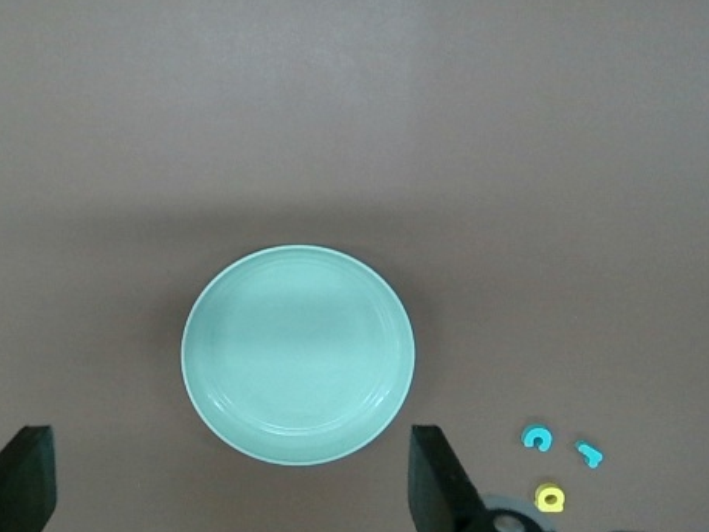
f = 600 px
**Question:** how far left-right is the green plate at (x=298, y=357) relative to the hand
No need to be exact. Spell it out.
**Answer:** right: three centimetres

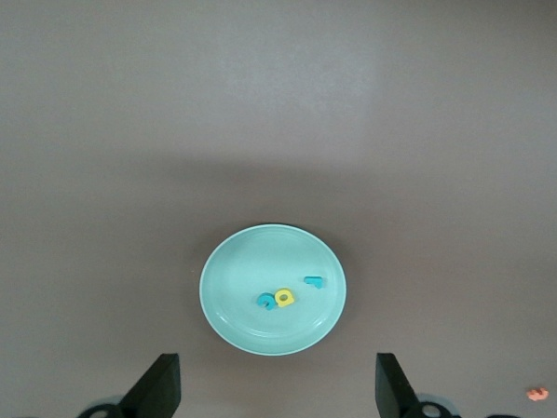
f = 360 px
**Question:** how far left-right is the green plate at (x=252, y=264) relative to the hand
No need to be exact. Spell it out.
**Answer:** left: six centimetres

